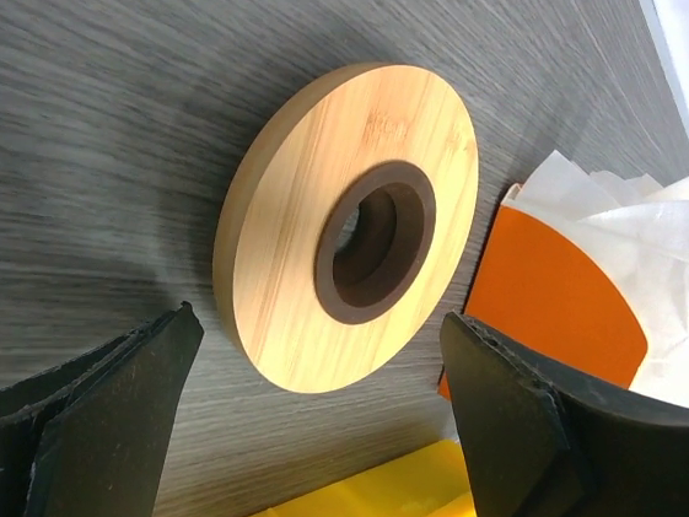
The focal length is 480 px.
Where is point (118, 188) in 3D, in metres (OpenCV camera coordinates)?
(-0.061, -0.019, 0.129)

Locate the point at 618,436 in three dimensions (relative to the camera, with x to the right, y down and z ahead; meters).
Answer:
(0.036, 0.023, 0.064)

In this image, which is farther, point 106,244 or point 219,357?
point 219,357

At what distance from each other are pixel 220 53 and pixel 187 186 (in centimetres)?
3.9

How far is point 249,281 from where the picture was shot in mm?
137

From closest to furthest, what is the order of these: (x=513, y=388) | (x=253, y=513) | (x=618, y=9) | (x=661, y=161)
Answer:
(x=513, y=388), (x=253, y=513), (x=618, y=9), (x=661, y=161)

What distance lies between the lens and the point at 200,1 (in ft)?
0.41

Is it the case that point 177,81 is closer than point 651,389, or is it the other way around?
point 177,81

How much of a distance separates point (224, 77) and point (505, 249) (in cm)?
19.1

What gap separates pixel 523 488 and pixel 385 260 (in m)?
0.11

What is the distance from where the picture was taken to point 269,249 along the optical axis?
0.14 metres

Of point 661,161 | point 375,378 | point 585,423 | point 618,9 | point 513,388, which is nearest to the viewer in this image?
point 585,423

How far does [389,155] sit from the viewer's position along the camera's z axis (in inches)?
6.25

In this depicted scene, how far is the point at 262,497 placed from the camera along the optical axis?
0.23 m

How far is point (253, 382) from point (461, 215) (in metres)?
0.11

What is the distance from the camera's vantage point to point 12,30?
0.330 ft

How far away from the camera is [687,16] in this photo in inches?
14.39

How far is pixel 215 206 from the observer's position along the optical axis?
0.15 metres

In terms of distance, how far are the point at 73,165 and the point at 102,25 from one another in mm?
34

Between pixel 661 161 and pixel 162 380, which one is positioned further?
pixel 661 161

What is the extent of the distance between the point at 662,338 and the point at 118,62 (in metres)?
0.25

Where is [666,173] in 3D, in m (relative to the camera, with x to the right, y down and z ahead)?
(0.340, -0.090, 0.516)

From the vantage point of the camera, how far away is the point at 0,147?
10.7 centimetres
